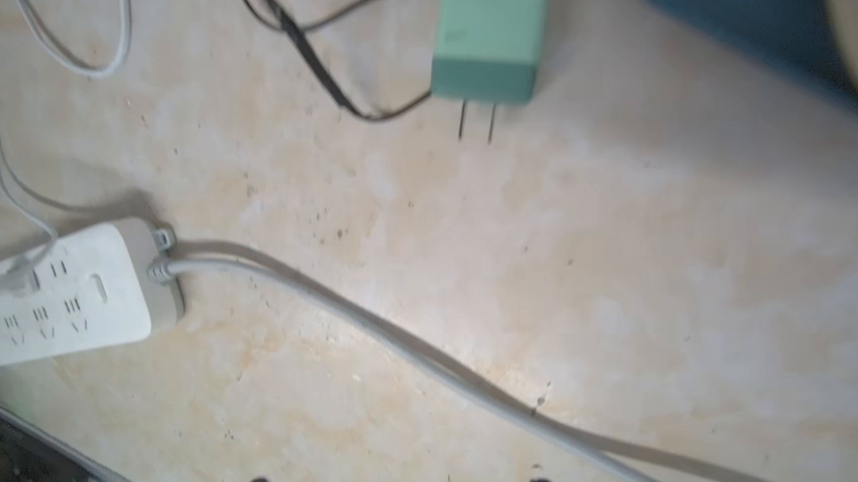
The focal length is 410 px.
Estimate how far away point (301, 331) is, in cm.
25.3
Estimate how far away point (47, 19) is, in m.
0.28
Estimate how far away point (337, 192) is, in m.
0.22
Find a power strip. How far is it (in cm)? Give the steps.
Position in the image: (94, 305)
Opposite edges: (59, 239), (80, 351)
Apparent size = √((80 - 59)² + (351 - 239)²) = 114 px
Physical size ≈ 8.0 cm
Depth = focal length × physical size / apparent size = 410 × 8.0 / 114 = 28.8 cm
